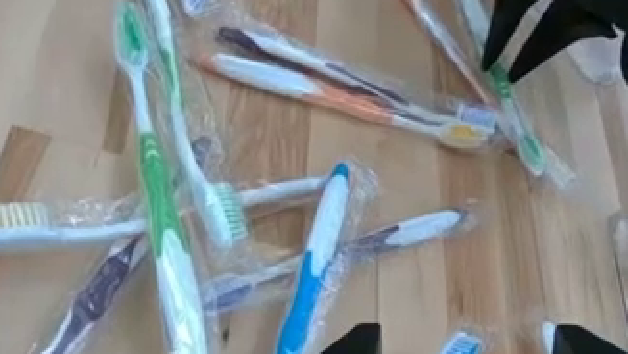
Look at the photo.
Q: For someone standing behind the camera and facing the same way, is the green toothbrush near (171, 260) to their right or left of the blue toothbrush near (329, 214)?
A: left
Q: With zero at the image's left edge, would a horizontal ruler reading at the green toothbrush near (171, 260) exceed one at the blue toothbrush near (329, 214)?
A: no
